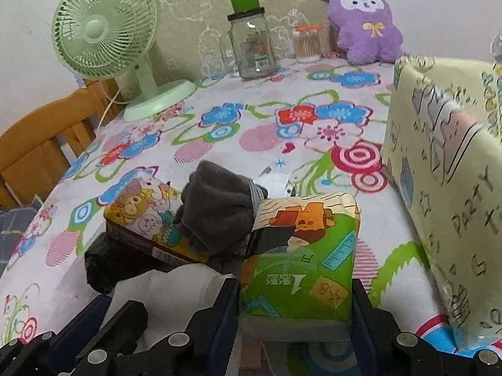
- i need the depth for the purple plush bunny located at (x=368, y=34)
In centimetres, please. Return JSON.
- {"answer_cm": 44.0}
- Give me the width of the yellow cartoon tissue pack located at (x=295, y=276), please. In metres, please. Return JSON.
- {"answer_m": 0.048}
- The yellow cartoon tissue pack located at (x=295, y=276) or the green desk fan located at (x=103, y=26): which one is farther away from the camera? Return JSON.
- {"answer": "green desk fan"}
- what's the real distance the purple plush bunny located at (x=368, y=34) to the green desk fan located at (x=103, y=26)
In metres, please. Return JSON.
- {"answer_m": 0.478}
